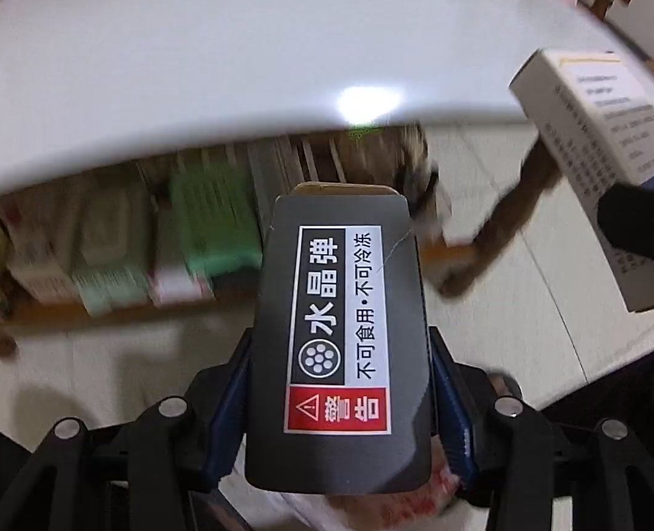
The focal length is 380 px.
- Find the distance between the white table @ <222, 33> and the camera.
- The white table @ <222, 33> appears at a camera distance of 19.0 centimetres.
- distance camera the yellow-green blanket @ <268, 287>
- This image doesn't seem to have a yellow-green blanket in it.
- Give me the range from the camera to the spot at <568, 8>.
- In this image, the depth of the spot at <568, 8> is roughly 29.4 centimetres.
